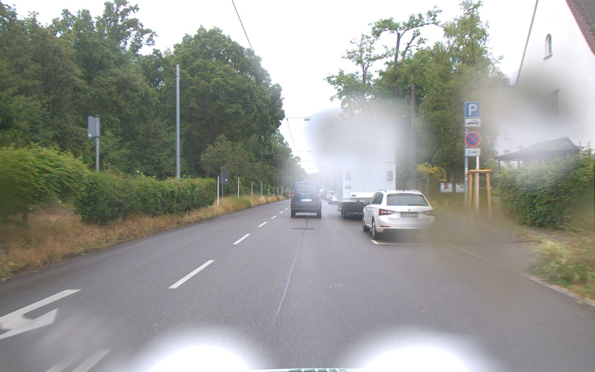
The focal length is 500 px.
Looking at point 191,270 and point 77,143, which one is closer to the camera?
point 191,270

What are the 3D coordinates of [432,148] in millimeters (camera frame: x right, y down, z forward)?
(10050, -2550, 38583)

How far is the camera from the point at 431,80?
33.1 metres

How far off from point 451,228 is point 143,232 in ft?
31.8

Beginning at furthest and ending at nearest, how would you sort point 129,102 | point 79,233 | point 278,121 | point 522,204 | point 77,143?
point 278,121 > point 129,102 > point 77,143 > point 522,204 > point 79,233

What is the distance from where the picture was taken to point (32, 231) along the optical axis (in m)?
10.9

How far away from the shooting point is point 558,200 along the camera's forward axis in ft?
53.8

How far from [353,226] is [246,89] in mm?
33601

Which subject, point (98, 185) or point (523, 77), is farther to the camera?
point (523, 77)

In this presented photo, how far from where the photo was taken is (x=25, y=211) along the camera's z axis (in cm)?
1015

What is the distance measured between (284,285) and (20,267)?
202 inches

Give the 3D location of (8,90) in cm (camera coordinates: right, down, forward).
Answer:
(-1172, -350, 1996)

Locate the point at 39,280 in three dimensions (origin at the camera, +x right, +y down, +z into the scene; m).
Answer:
(-4.60, 1.63, 8.75)

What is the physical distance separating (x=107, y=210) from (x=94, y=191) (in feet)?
2.86

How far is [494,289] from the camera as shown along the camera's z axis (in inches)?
299

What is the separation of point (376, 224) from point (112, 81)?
1000 inches

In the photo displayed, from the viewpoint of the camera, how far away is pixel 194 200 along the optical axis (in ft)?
79.6

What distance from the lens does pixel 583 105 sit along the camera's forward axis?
2597cm

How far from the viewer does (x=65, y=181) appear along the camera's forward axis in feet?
36.9

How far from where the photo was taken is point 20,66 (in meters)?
23.1

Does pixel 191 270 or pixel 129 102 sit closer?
pixel 191 270

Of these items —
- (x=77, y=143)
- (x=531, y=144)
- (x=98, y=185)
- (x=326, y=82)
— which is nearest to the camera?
(x=98, y=185)

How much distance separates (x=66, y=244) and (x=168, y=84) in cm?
4745
